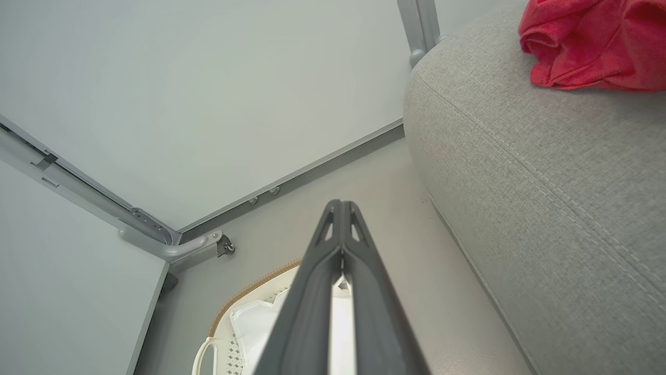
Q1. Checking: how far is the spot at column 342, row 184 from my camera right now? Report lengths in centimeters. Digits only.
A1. 78.2

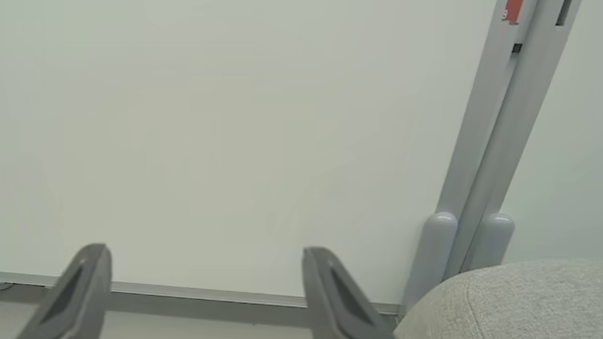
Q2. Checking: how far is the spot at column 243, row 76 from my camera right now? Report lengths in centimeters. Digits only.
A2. 56.8

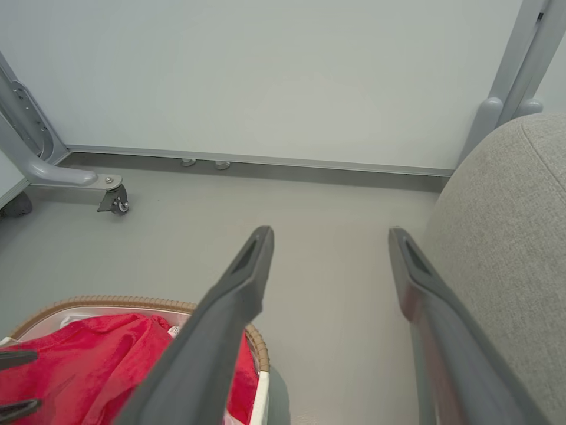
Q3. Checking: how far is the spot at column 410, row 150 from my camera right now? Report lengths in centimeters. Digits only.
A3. 56.4

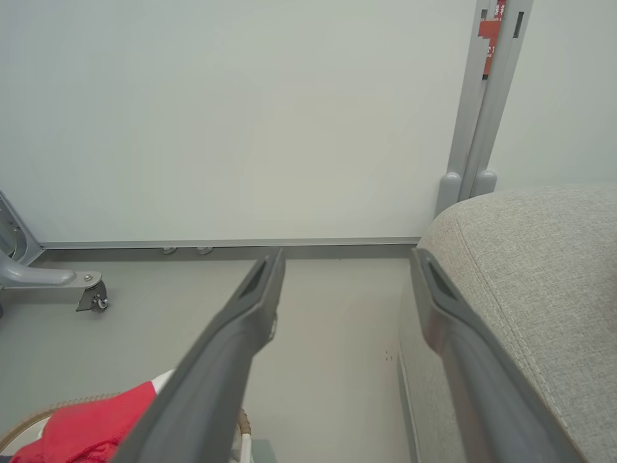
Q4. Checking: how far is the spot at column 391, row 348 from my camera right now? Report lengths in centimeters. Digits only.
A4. 56.0

